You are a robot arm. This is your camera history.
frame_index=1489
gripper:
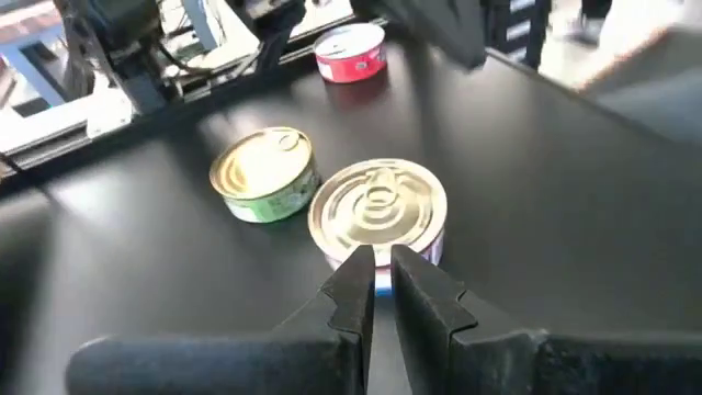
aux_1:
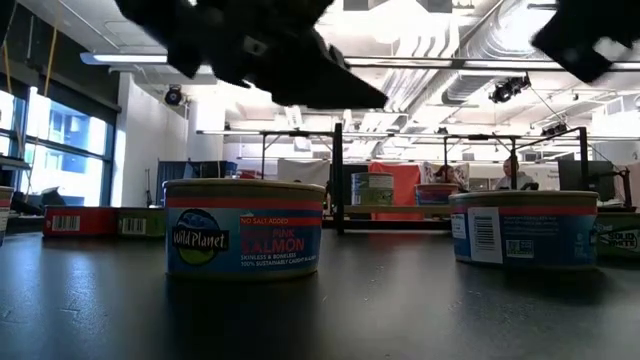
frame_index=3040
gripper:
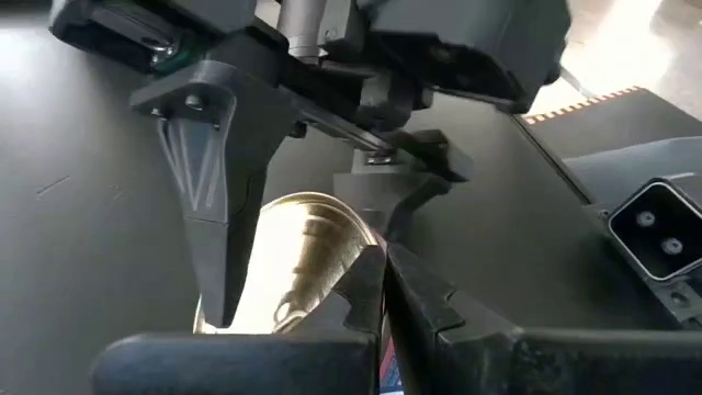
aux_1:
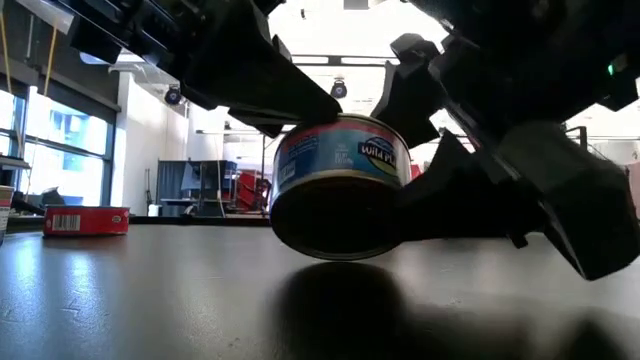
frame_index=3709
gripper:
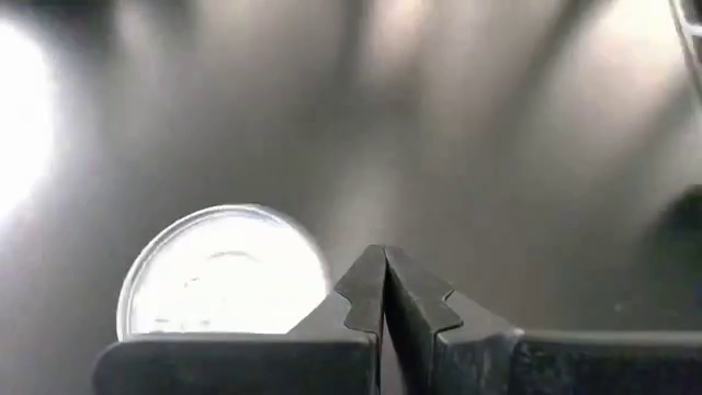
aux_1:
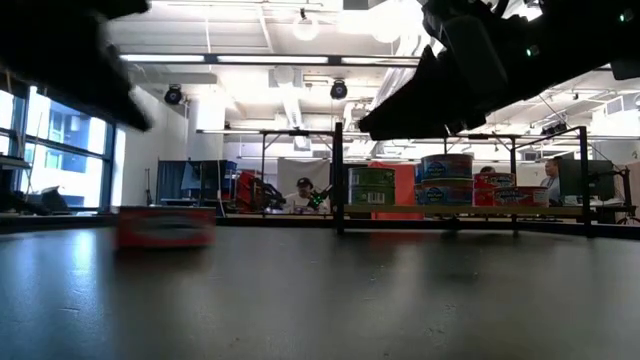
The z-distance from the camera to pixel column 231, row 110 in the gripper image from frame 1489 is 0.419 metres.
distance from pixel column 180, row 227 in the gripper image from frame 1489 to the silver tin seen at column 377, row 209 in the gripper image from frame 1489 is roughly 0.198 metres
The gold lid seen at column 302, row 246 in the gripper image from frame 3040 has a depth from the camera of 0.134 metres.
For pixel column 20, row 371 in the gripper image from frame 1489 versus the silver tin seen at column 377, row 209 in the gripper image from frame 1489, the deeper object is pixel column 20, row 371 in the gripper image from frame 1489.
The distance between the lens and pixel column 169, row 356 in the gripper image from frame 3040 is 0.034 metres.
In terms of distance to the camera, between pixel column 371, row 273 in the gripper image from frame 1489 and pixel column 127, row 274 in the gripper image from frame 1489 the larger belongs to pixel column 127, row 274 in the gripper image from frame 1489.
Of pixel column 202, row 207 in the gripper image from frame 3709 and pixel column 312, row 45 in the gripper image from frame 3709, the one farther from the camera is pixel column 312, row 45 in the gripper image from frame 3709.
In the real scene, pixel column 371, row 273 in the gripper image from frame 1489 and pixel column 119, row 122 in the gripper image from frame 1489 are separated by 0.446 metres, point to point.
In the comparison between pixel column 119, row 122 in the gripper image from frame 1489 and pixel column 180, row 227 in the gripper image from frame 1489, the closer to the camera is pixel column 180, row 227 in the gripper image from frame 1489.
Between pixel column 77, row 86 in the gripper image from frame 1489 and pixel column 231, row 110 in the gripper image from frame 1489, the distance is 1.532 metres.
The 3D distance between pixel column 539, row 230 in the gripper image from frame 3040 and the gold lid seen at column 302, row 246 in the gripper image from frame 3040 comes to 0.163 metres.
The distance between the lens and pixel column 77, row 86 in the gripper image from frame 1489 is 1.490 metres.
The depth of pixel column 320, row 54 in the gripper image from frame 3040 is 0.124 metres.
